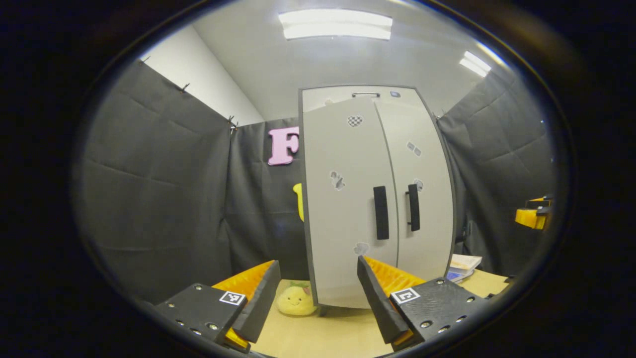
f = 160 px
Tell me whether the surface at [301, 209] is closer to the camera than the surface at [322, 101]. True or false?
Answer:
false
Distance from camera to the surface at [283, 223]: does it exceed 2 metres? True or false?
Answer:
false
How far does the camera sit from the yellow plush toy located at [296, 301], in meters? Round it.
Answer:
0.50 metres
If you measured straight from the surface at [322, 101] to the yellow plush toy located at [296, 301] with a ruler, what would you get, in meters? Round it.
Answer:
1.00 metres
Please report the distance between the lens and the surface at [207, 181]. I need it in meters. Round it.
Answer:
0.92 metres
